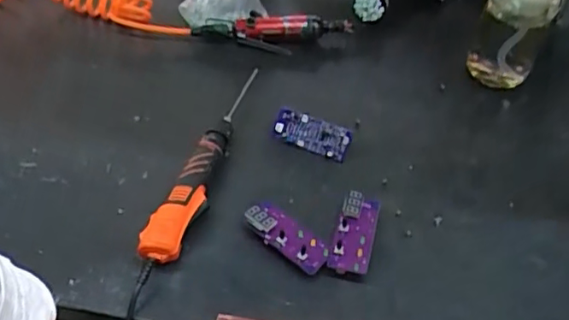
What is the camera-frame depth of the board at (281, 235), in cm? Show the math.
Opposite edges: (247, 209), (323, 265)
True span parallel to the image plane ≈ 11.6 cm
Apparent span = √((323 − 247)² + (265 − 209)²) = 94 px
Focal length ≈ 590 px
Depth = focal length × true span ÷ apparent span = 590 × 11.6 ÷ 94 = 72.8 cm
